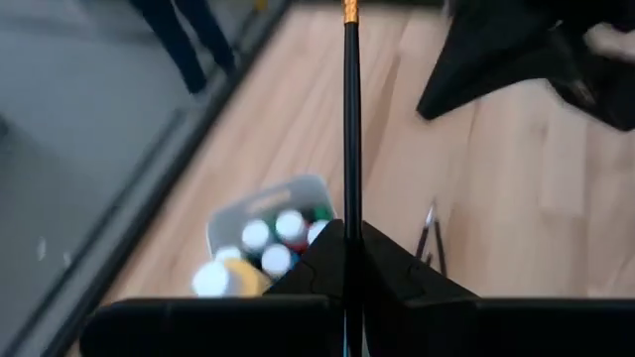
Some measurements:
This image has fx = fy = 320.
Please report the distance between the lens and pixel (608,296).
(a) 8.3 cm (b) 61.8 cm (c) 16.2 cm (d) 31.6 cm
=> (d) 31.6 cm
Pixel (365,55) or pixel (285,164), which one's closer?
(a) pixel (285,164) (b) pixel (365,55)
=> (a) pixel (285,164)
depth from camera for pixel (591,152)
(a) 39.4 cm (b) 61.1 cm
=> (a) 39.4 cm
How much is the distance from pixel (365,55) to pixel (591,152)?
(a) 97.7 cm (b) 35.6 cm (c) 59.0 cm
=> (b) 35.6 cm
